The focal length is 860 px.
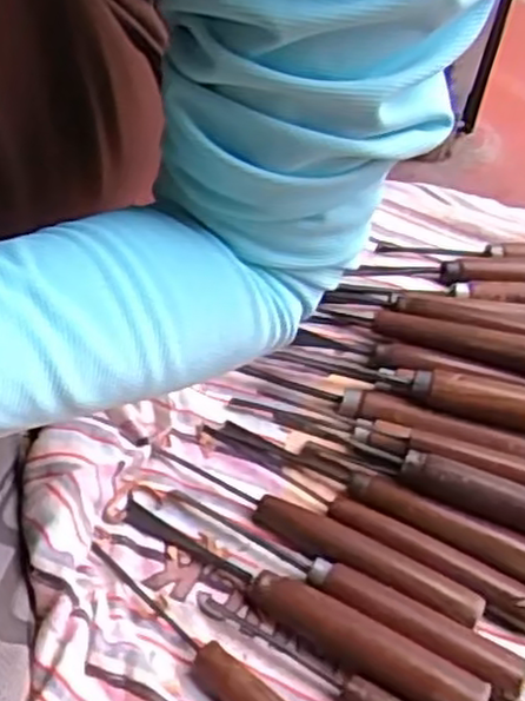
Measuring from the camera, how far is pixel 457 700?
1.197ft

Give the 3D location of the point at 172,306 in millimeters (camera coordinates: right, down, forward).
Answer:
(-28, -13, 262)

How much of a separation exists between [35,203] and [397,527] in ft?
0.78

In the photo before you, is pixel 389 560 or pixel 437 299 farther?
pixel 437 299

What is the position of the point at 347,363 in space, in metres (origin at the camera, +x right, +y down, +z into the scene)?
(0.052, 0.007, 0.530)

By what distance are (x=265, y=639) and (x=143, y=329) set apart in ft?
0.64

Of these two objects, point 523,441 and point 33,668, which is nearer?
point 33,668

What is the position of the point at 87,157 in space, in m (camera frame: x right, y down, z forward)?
(-0.067, -0.074, 0.322)

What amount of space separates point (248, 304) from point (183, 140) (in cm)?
5.7

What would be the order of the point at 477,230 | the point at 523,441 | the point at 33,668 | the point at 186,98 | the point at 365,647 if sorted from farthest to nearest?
1. the point at 477,230
2. the point at 523,441
3. the point at 365,647
4. the point at 33,668
5. the point at 186,98

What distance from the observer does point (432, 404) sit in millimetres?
486

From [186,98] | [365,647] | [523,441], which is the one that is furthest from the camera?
[523,441]

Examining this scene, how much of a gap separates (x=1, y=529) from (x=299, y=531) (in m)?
0.14

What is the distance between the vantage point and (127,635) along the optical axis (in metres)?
0.38

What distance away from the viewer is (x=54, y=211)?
12.97 inches

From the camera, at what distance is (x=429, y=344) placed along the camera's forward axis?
20.50 inches

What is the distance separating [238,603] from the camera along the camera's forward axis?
40.3 centimetres

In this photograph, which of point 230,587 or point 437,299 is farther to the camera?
point 437,299

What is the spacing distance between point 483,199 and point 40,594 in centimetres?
47.6

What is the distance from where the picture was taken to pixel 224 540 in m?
0.42

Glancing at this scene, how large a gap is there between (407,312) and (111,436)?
211 millimetres

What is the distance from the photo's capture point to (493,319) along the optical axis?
1.766 ft

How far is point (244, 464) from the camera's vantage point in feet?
1.51
